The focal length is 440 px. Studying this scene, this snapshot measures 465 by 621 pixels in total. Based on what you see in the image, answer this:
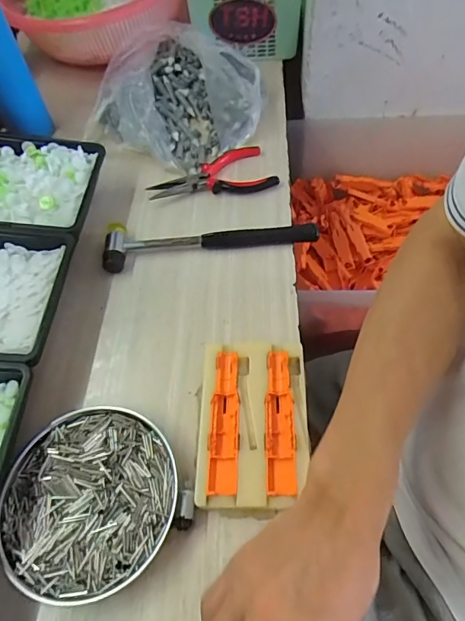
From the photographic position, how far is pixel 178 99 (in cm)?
62.0

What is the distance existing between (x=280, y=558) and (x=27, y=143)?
507 mm

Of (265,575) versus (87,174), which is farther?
(87,174)

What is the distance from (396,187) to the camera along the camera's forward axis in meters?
0.783

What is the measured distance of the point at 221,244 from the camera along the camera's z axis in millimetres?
491

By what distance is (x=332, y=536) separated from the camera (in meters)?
0.268

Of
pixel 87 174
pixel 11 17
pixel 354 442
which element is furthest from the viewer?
pixel 11 17

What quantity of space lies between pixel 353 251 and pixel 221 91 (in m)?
0.343

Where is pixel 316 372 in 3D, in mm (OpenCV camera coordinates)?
(105, 77, 538)

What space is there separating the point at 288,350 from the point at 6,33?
1.661ft

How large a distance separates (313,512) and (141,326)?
242 millimetres

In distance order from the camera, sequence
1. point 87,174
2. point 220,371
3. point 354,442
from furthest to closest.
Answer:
point 87,174 → point 220,371 → point 354,442

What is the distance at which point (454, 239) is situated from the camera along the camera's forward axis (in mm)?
319

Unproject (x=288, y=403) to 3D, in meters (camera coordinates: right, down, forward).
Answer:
(0.048, 0.079, 0.373)

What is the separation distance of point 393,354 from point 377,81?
538mm

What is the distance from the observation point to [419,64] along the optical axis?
63.5 cm

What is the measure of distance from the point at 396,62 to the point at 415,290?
494 millimetres

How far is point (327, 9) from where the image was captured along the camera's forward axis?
23.08 inches

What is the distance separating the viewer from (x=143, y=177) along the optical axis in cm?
54.8

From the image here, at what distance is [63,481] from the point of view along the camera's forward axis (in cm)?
35.1

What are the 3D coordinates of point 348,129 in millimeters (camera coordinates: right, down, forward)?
(199, -312, 730)

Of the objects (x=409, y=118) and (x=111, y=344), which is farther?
(x=409, y=118)

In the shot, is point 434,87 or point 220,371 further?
point 434,87
